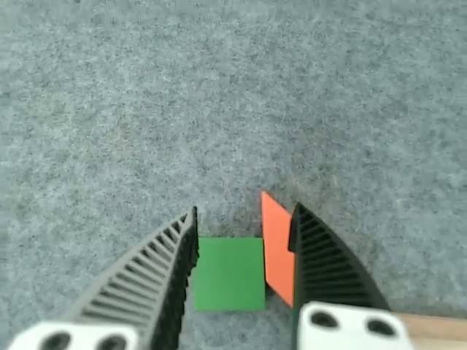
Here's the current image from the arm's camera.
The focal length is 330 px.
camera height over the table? ~182 mm
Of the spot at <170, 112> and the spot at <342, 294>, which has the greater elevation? The spot at <342, 294>
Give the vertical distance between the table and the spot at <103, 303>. ~93 mm
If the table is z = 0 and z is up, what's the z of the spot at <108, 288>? ~89 mm
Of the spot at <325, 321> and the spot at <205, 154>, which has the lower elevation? The spot at <205, 154>
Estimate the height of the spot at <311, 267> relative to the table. ~84 mm
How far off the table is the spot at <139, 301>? ~92 mm
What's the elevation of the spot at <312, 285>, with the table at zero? ~89 mm
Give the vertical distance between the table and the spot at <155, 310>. ~95 mm
